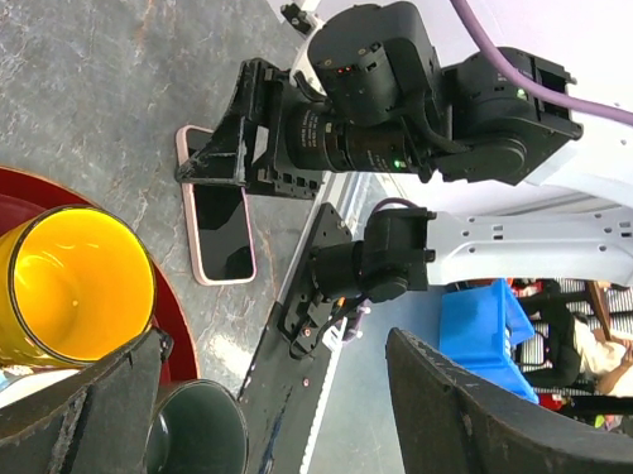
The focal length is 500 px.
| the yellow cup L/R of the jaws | left |
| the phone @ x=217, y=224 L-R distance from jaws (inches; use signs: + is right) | -2 |
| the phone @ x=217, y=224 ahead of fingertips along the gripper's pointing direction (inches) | 10 |
